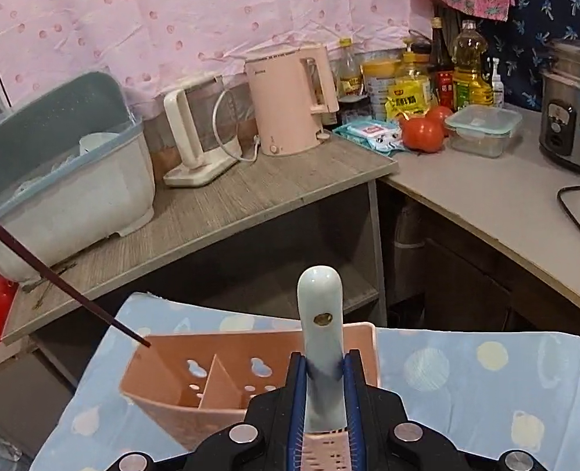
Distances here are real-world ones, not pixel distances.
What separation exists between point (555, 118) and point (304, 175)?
504 millimetres

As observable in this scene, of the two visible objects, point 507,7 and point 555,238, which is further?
point 507,7

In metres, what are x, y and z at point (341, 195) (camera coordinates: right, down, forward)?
(0.120, -0.095, 0.842)

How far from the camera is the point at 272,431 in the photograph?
0.074m

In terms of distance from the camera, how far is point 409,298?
962 millimetres

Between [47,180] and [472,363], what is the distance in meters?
0.661

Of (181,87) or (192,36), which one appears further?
(192,36)

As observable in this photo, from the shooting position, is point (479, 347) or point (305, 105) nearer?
point (479, 347)

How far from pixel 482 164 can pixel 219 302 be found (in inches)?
28.61

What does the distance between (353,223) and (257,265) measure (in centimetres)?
34.0

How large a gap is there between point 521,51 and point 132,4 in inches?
41.06

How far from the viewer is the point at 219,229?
572 millimetres

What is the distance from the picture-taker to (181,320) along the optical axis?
47.6cm

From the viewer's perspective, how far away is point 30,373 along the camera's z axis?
22.69 inches

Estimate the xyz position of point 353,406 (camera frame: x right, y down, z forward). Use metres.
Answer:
(0.015, 0.043, 0.082)

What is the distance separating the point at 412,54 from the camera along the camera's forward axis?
760 mm

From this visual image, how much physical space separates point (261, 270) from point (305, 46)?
615 mm

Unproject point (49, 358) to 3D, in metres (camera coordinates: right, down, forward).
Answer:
(-0.496, 0.227, 0.580)

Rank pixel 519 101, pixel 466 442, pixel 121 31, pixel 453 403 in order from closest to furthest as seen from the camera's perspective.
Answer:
pixel 466 442, pixel 453 403, pixel 121 31, pixel 519 101

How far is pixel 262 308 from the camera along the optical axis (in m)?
0.902

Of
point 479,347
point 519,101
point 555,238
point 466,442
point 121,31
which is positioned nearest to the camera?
point 466,442

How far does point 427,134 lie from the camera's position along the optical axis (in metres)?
0.693

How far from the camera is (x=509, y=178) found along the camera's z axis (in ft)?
1.881
